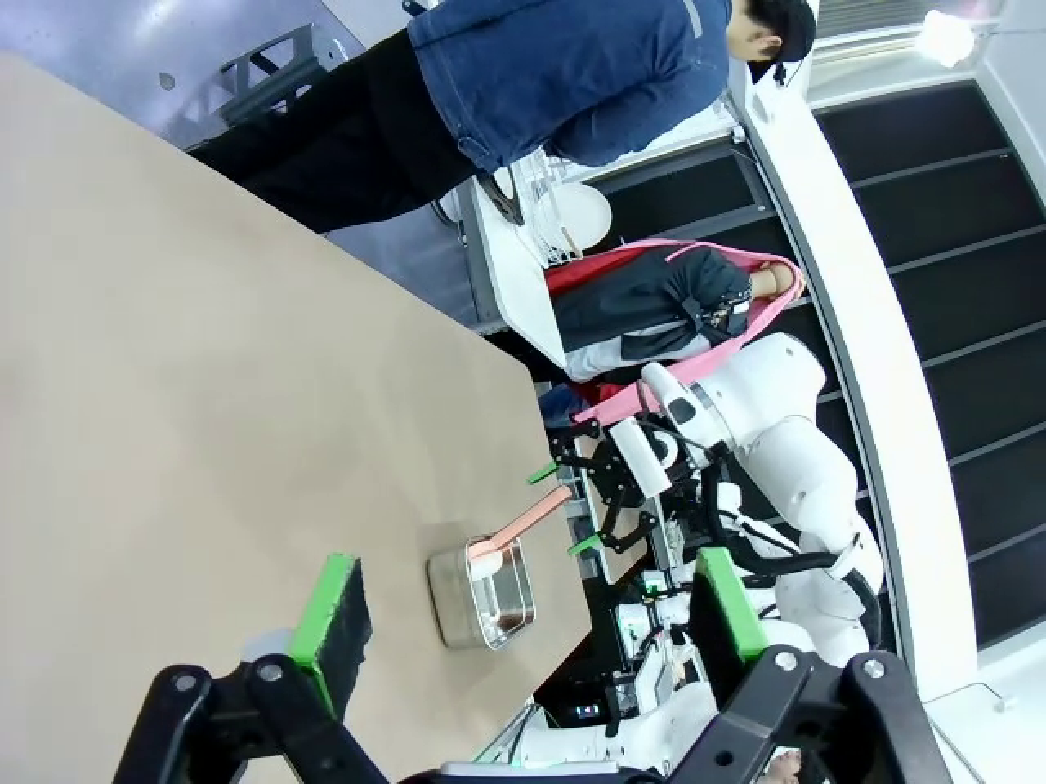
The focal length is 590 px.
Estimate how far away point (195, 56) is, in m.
1.572
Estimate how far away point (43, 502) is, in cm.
24.3
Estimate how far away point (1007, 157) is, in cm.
390.1
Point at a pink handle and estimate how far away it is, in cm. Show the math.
Location: (561, 494)
Endpoints: (469, 558), (571, 490)
Span in pixels = sqrt((571 - 469)^2 + (558 - 490)^2) = 123 px
Physical span ≈ 13.7 cm
Depth = focal length * physical span / span in pixels = 590 * 13.7 / 123 = 65.7 cm
